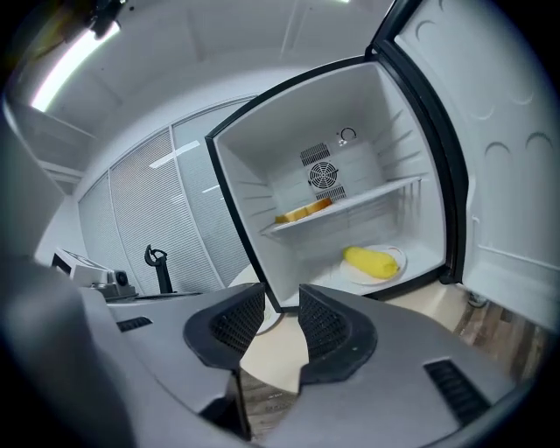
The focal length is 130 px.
How far is the corn near (371, 261) from where the picture was taken? Answer: Approximately 224 mm
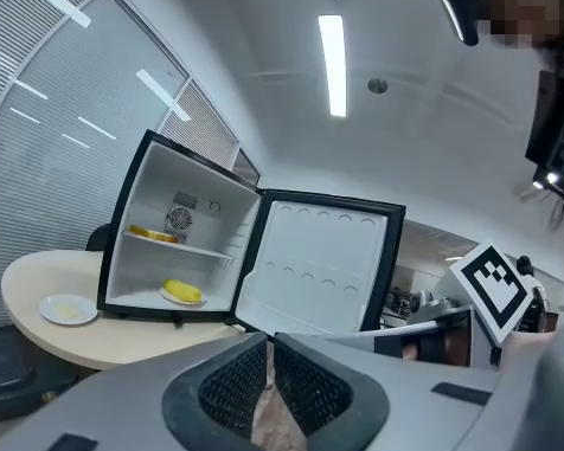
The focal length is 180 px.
How far is the corn near (183, 290) from where the picture was taken? Answer: Approximately 462 mm
